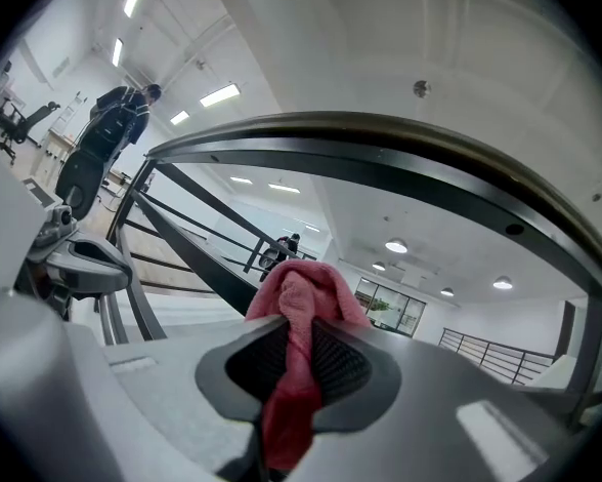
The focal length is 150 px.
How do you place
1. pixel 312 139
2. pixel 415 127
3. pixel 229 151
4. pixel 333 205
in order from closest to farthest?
pixel 415 127
pixel 312 139
pixel 229 151
pixel 333 205

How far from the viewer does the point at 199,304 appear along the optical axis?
1.189 meters

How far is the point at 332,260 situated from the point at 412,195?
18.989 feet

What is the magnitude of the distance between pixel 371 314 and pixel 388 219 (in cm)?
467.5

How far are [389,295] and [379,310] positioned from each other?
0.776 m

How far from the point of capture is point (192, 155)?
29.4cm

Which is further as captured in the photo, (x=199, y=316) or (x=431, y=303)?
(x=431, y=303)

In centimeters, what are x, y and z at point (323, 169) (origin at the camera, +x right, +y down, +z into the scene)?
(2.6, -8.5, 17.4)

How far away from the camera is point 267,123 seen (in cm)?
18.1

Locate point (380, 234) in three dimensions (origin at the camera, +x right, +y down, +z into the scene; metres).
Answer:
(2.213, -0.182, 4.015)

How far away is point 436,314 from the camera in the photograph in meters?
4.922

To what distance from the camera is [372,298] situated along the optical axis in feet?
20.377

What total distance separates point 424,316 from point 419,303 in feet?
2.050

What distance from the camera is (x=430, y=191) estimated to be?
12.0 centimetres

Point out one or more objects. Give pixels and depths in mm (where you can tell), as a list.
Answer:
- handrail (399, 167): 119 mm
- cloth (303, 294)

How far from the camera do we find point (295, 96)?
111.5 cm

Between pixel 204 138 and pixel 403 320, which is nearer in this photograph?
pixel 204 138

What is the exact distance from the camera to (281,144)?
0.575 feet
